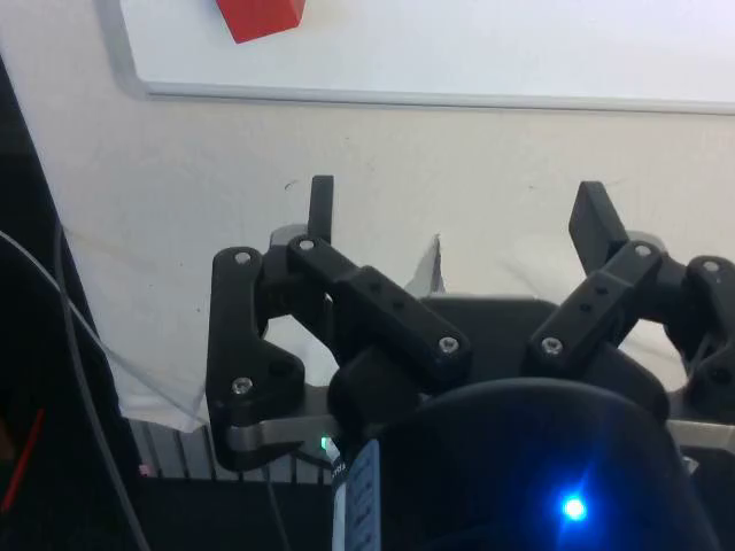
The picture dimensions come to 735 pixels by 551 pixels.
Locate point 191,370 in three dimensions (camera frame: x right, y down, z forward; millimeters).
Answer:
(-218, 101, 854)

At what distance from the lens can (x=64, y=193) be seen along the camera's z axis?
66.3 centimetres

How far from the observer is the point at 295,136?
0.614 meters

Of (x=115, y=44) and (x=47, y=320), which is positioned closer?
(x=115, y=44)

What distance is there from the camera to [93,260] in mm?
726

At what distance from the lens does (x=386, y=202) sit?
667mm

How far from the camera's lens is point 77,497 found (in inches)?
43.64

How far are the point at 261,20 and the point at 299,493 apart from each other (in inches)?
30.23

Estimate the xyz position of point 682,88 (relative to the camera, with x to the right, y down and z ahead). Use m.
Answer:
(0.254, -0.162, 0.573)

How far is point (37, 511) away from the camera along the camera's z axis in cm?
107.9

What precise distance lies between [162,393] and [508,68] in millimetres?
585

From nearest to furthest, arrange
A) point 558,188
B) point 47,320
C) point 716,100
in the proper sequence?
point 716,100 < point 558,188 < point 47,320

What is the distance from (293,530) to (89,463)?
359 millimetres

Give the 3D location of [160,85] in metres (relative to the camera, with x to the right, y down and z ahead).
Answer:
(-0.171, -0.166, 0.576)

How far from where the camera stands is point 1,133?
1.232 meters

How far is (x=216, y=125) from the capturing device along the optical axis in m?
0.608

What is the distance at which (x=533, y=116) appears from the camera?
595 millimetres

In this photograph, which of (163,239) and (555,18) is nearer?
(555,18)

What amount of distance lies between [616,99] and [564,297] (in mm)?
238

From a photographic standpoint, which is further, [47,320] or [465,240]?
[47,320]

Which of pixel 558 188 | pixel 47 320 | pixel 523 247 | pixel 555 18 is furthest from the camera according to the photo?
pixel 47 320

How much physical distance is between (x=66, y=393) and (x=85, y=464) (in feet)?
0.414

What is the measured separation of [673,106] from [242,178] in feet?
1.243
